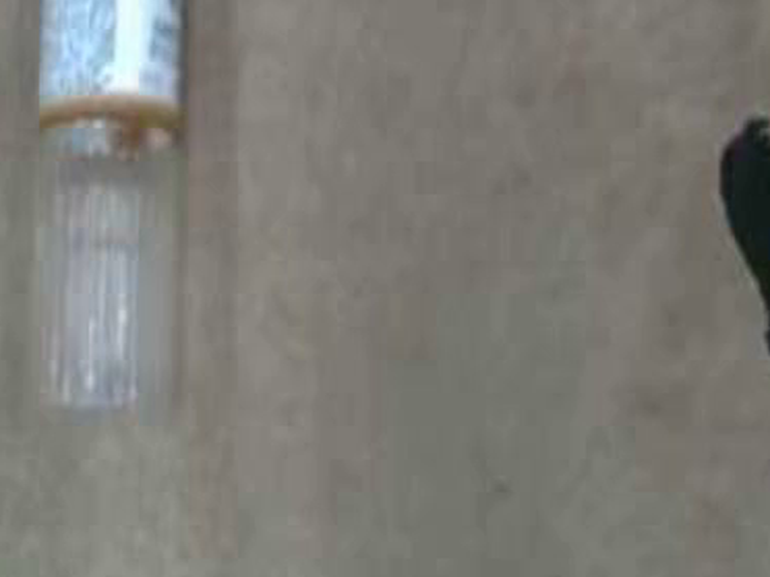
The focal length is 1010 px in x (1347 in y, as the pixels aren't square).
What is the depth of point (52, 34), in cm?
37.3
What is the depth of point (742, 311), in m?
0.352
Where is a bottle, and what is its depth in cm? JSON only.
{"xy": [110, 9], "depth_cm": 36.1}
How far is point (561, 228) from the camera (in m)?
0.368
